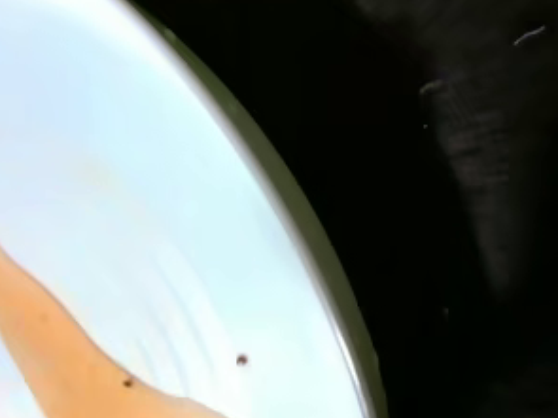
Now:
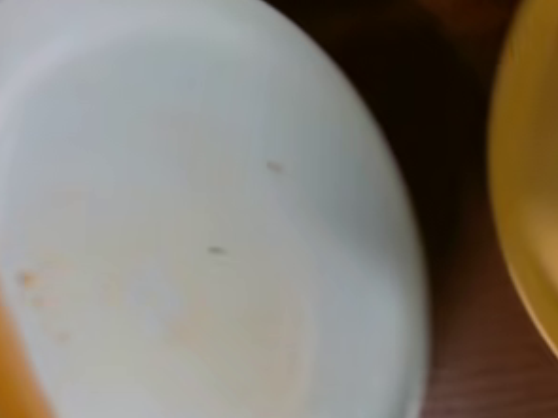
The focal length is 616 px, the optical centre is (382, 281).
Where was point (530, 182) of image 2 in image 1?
out of view
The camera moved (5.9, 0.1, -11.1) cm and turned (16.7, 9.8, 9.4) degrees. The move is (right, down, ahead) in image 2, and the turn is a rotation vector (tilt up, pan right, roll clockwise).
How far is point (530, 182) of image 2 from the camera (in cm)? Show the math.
Match in image 1: out of view, so can't triangulate
Estimated depth ≈ 18.3 cm
